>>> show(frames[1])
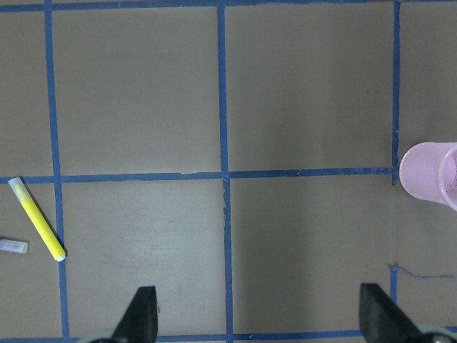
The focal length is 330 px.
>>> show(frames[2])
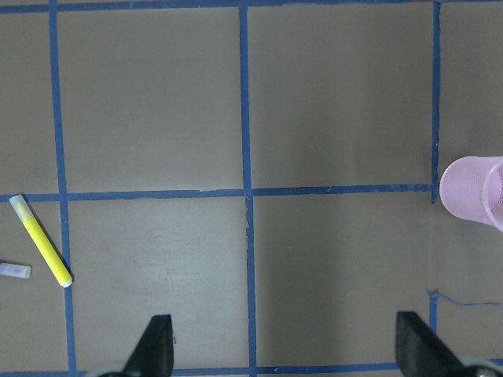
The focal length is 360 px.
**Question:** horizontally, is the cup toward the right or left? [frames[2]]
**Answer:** right

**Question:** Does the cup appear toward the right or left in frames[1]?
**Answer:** right

